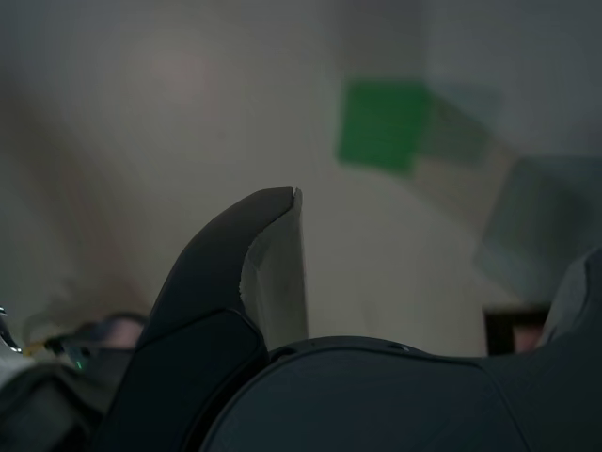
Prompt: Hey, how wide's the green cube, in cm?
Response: 4.8 centimeters

